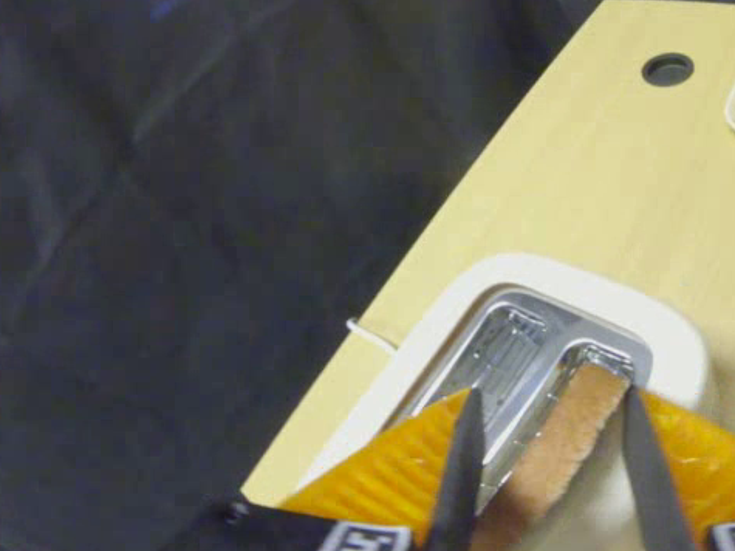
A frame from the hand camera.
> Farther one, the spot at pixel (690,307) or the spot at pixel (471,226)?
the spot at pixel (471,226)
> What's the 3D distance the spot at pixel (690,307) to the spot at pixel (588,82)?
31.3 cm
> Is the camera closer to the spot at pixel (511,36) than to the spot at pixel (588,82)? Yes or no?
no
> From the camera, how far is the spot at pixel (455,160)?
74.8 cm
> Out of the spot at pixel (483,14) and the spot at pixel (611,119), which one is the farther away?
the spot at pixel (483,14)
